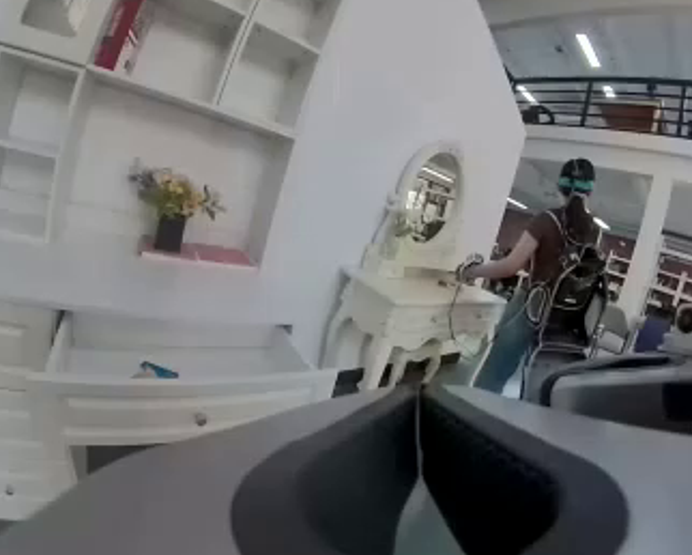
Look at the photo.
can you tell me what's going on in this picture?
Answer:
a gripper camera looks over white furniture with an open drawer and shelves, while a person wearing a backpack stands by a vanity table with a mirror.
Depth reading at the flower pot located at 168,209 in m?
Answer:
1.00 meters.
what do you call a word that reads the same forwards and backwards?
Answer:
a palindrome
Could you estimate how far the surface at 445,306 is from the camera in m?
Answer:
1.59 meters.
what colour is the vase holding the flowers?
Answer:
black
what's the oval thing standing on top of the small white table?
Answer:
it's a mirror in a white frame.
